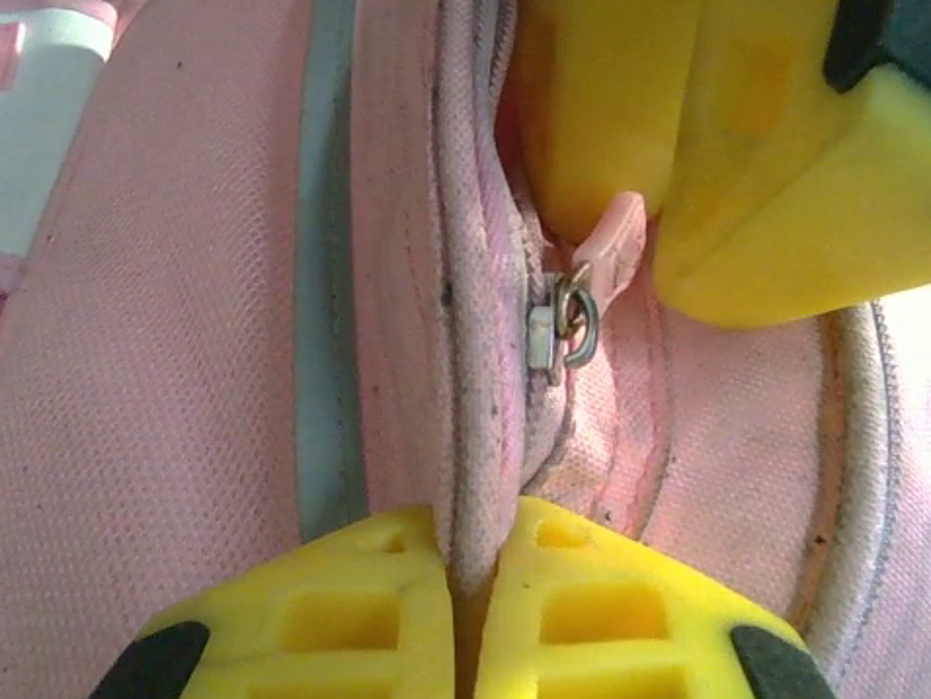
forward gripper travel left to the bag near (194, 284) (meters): 0.071
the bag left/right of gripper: left
